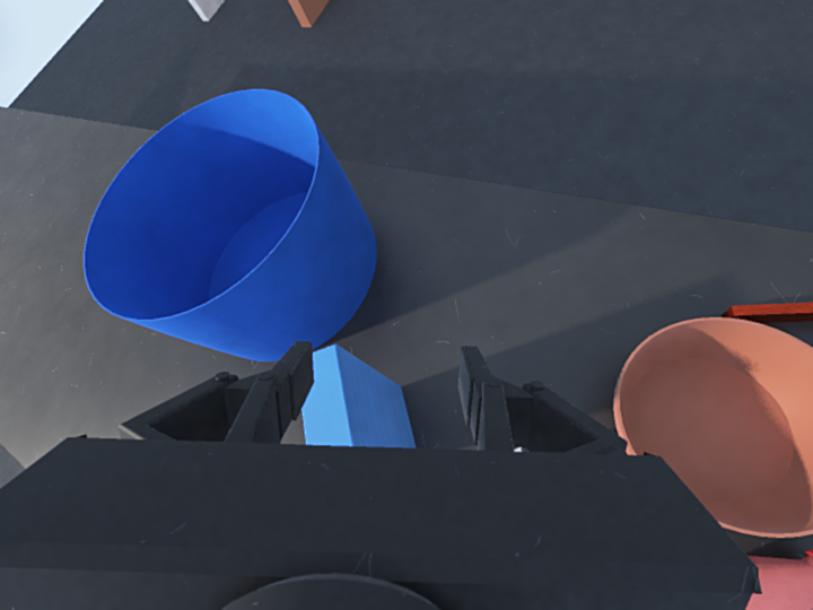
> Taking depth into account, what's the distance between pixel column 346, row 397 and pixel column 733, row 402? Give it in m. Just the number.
0.29
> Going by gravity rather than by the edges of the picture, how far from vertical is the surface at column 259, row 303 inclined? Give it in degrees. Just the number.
2
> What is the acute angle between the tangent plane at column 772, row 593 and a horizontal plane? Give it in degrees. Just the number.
37
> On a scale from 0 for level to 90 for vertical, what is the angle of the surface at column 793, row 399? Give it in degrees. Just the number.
63
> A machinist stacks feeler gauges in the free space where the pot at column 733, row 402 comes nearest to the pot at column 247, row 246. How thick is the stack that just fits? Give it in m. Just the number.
0.25
